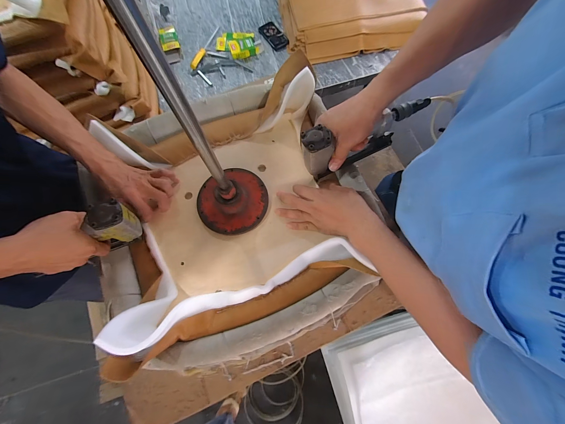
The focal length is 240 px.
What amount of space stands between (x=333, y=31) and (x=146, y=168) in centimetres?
102.3

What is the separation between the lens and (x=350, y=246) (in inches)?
16.52

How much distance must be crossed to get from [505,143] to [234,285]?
1.381 ft

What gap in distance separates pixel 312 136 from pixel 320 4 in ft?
3.442

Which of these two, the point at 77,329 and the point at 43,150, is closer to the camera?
the point at 43,150

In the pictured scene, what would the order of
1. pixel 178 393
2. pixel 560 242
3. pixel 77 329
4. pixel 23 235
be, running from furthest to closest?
pixel 77 329
pixel 178 393
pixel 23 235
pixel 560 242

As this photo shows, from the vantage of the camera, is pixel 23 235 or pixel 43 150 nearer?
pixel 23 235

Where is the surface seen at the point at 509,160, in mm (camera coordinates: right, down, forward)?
(179, -41, 191)

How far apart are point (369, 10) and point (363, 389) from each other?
153.6cm

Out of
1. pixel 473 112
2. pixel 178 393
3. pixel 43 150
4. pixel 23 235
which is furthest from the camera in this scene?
pixel 43 150

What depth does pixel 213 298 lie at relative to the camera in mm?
435

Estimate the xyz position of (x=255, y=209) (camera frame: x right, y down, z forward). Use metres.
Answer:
(-0.055, -0.005, 0.490)

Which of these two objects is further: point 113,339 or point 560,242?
point 113,339

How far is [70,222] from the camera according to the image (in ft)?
1.167

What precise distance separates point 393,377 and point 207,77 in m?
1.421

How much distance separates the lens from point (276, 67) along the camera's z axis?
3.540 ft

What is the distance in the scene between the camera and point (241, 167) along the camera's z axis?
1.738ft

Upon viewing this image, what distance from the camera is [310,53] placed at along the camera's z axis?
1.074 m

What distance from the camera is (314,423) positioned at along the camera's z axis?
1.270 m

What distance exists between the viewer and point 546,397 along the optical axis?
16.4 centimetres

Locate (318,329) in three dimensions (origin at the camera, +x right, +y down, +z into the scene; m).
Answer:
(0.071, 0.232, 0.476)

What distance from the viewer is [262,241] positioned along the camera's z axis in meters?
0.477

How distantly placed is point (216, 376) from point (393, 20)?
1.443 meters
